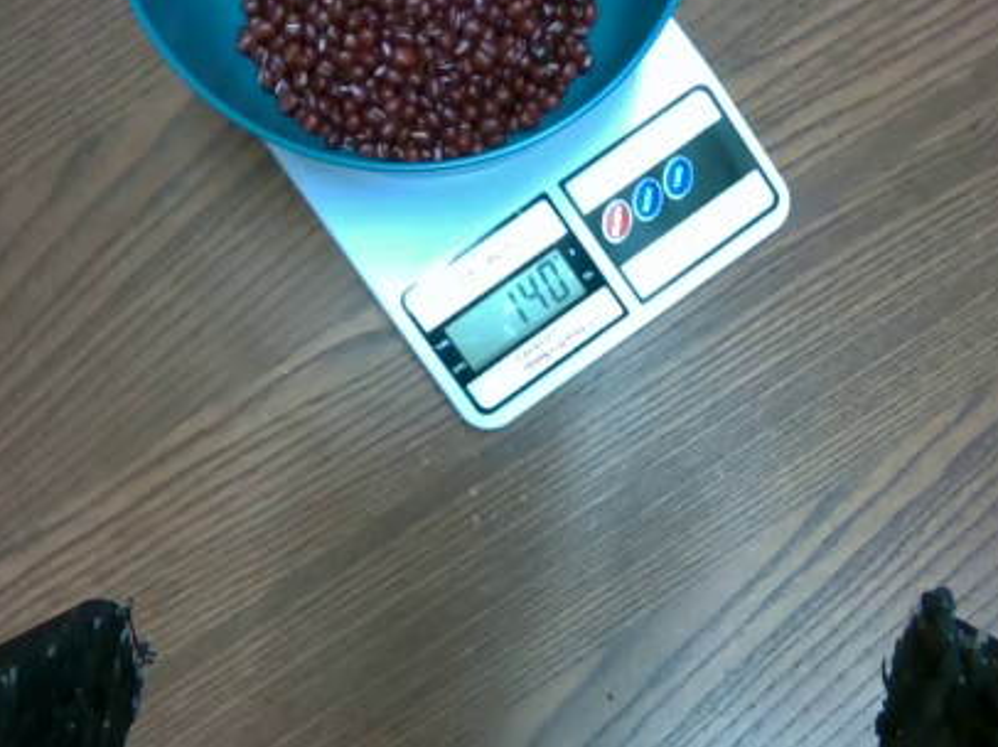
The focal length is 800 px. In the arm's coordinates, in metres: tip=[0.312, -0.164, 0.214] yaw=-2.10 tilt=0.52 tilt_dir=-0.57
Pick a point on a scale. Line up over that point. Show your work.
Scale: at (549, 291)
Spot straight below the gripper: (513, 486)
Error right in the image ≈ 0.013 m
Error up in the image ≈ 0.076 m
Image right, in the arm's axes = (cos(yaw), sin(yaw)) = (cos(-2.10), sin(-2.10)) = (-0.505, -0.863)
Image up, in the arm's axes = (-sin(yaw), cos(yaw)) = (0.863, -0.505)
Move = error right · image right + error up · image up = 0.013 · (-0.505, -0.863) + 0.076 · (0.863, -0.505) = (0.059, -0.050) m
Goal = tip + move = (0.312, -0.164) + (0.059, -0.050) = (0.371, -0.214) m
Length of the move = √(0.059² + (-0.050)²) = 0.077 m
Lined up before the move (within 0.02 m)? 0.077 ≥ 0.02, so no
